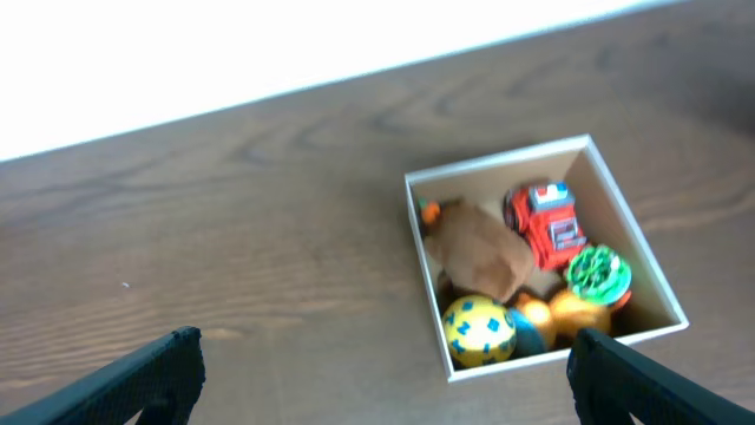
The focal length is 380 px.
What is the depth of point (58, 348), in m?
0.447
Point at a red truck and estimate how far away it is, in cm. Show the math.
Pixel: (538, 206)
Endpoints: (532, 185), (556, 268)
Size in pixels = √((556 − 532)² + (268 − 185)²) = 86 px
Real size ≈ 8.5 cm
Depth = focal length × real size / size in pixels = 380 × 8.5 / 86 = 37.6 cm
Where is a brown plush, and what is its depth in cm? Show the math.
Pixel: (484, 254)
Endpoints: (435, 221), (519, 285)
Size in pixels = √((519 − 435)² + (285 − 221)²) = 106 px
Real size ≈ 10.2 cm
Depth = focal length × real size / size in pixels = 380 × 10.2 / 106 = 36.6 cm
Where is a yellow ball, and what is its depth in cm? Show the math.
Pixel: (478, 320)
Endpoints: (445, 338), (513, 321)
Size in pixels = √((513 − 445)² + (338 − 321)²) = 70 px
Real size ≈ 6.0 cm
Depth = focal length × real size / size in pixels = 380 × 6.0 / 70 = 32.6 cm
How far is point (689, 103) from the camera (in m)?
0.496
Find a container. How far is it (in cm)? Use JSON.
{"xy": [564, 159], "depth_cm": 39.2}
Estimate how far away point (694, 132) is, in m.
0.476
